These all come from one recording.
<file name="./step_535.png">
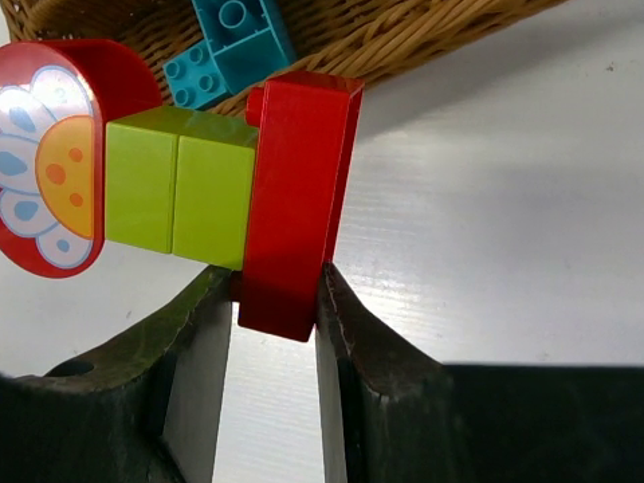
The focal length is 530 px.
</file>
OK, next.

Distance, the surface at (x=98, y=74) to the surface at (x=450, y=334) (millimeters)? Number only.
202
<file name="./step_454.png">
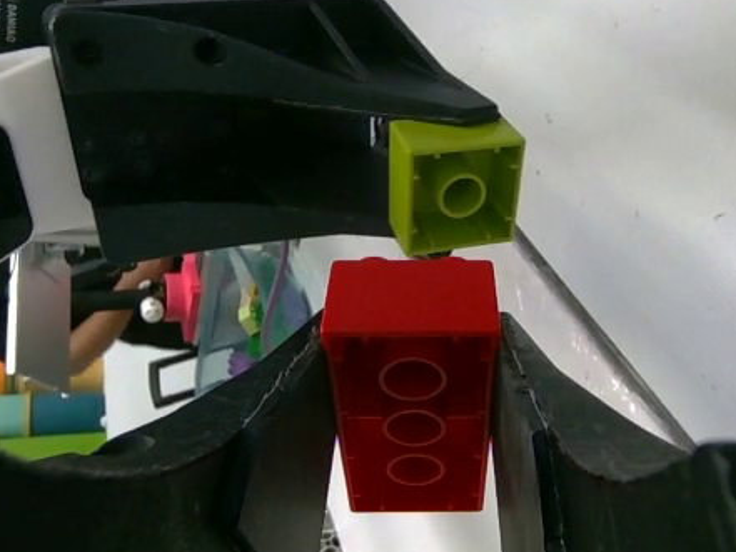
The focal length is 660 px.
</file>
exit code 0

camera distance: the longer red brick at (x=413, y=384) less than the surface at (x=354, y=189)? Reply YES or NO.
YES.
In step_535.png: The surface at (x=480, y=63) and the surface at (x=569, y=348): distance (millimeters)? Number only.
135
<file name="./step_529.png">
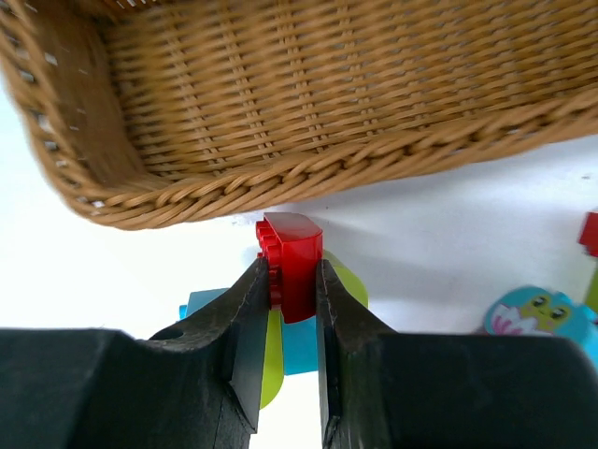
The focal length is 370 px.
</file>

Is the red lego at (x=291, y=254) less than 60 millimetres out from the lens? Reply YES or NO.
NO.
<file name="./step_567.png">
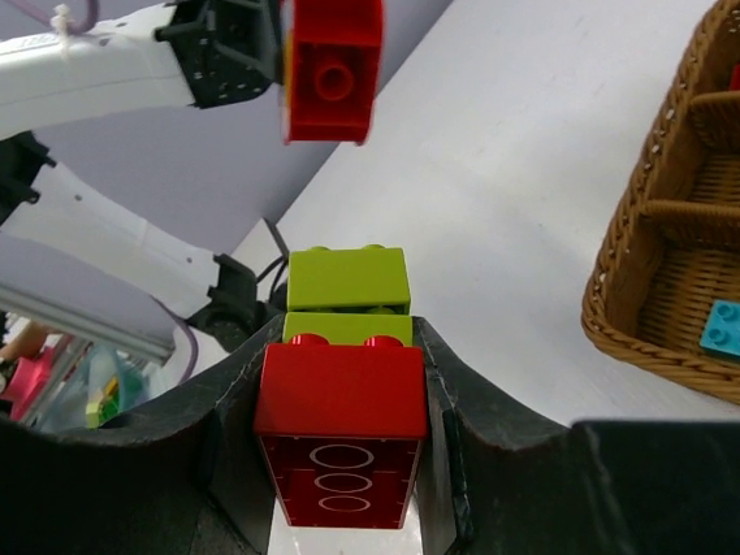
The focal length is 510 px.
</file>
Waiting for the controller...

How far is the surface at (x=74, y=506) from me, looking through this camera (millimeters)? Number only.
46
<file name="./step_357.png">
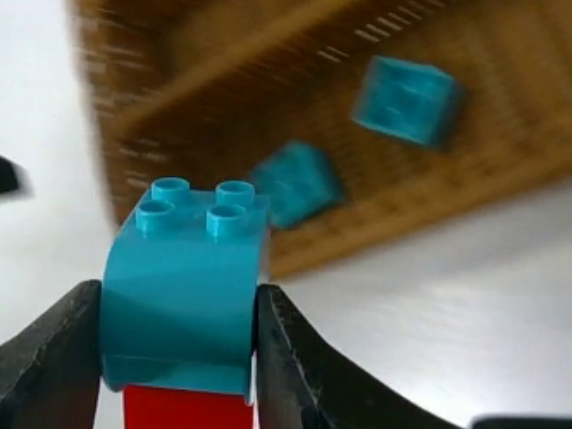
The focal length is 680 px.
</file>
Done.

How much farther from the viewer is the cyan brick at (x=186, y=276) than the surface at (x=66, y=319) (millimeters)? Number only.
29
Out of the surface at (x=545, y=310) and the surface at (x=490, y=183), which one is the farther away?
surface at (x=545, y=310)
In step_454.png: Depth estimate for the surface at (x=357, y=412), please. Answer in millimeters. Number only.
135
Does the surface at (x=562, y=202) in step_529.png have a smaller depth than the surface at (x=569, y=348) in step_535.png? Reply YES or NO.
YES.
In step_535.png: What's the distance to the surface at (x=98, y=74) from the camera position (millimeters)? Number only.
123
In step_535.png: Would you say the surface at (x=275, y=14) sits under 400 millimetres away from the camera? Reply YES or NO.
YES.
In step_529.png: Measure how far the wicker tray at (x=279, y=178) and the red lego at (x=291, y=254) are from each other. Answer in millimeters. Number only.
35
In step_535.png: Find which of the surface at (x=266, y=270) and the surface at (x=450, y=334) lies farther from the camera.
surface at (x=450, y=334)
